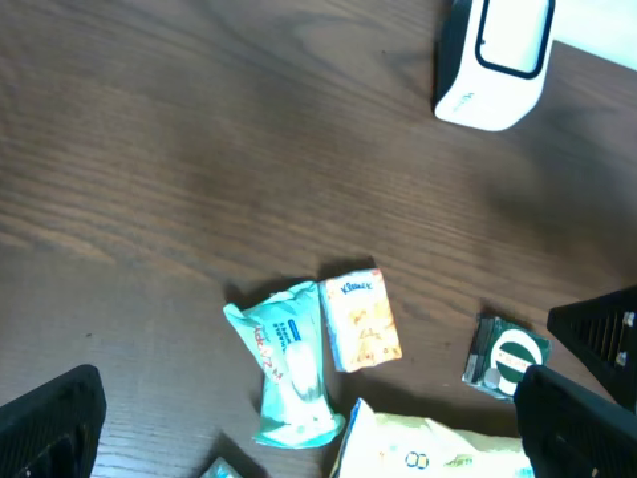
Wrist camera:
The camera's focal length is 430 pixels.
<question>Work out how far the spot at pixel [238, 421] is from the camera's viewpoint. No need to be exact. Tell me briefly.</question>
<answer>The depth is 13 in.</answer>
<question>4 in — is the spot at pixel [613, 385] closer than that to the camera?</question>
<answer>Nope</answer>
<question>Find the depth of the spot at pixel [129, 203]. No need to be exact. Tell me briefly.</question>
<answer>It's 13 in away.</answer>
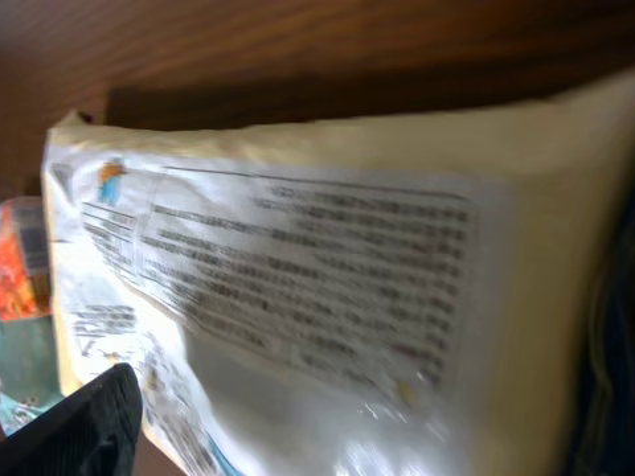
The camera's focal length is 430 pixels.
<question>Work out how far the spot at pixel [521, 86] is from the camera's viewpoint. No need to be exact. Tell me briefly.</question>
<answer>The depth is 3 in.</answer>
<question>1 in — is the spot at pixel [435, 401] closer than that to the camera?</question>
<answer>Nope</answer>
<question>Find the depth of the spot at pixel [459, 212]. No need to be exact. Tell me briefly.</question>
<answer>It's 3 in away.</answer>
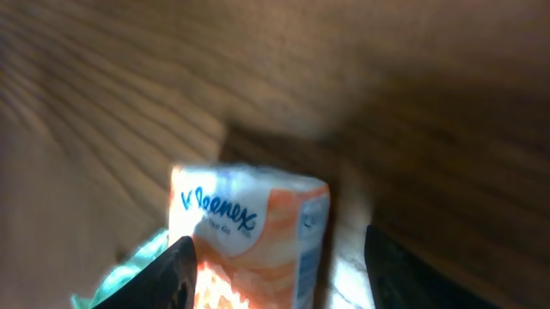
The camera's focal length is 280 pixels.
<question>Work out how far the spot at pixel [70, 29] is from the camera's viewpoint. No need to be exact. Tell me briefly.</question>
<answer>The depth is 6 in.</answer>
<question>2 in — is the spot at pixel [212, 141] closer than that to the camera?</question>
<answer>Nope</answer>
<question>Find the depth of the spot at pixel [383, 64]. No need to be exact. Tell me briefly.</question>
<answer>It's 4 in away.</answer>
